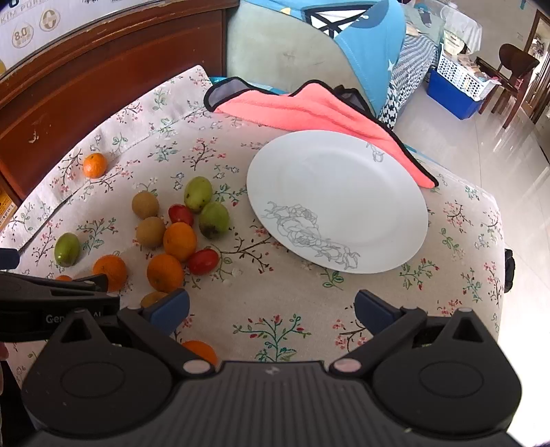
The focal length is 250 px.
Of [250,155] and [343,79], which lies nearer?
[250,155]

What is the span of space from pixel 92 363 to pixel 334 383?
6.1cm

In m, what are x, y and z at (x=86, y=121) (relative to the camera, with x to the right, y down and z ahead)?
(-0.256, -0.152, 0.263)

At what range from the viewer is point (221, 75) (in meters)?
0.45

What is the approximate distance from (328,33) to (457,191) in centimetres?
31.6

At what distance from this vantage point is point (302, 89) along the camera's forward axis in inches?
14.05

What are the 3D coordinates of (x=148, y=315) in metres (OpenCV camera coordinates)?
(-0.048, 0.033, 0.088)

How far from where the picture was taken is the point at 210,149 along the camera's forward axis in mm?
303

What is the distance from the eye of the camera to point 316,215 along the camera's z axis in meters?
0.25

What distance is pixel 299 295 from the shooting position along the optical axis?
0.685ft

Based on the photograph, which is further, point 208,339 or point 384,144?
point 384,144

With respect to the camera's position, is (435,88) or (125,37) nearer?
(125,37)

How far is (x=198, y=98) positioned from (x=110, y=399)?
1.414ft

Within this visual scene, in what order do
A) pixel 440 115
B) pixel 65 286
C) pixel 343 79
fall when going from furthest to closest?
pixel 440 115, pixel 343 79, pixel 65 286

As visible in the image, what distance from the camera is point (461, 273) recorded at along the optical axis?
0.24 metres

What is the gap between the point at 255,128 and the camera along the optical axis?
0.34 metres

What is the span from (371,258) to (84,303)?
222 millimetres

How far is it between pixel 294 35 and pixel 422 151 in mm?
862

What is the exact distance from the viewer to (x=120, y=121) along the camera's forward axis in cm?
29.2

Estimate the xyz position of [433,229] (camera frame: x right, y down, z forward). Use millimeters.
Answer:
(198, -2, 266)

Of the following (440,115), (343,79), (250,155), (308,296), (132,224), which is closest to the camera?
(308,296)

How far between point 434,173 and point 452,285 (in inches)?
7.36

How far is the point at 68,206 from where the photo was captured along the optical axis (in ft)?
0.80
